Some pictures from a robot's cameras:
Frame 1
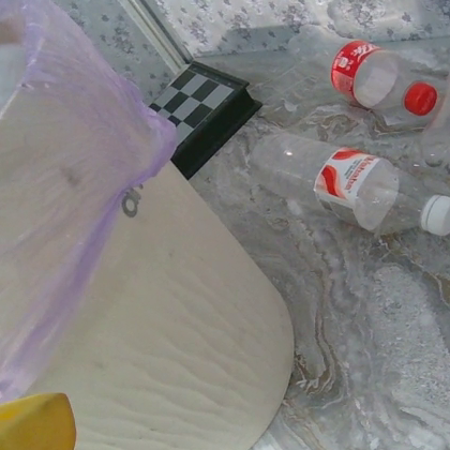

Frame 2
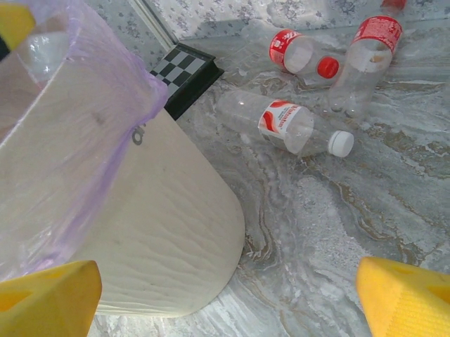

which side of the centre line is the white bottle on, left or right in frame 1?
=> right
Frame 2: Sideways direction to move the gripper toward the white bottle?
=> right
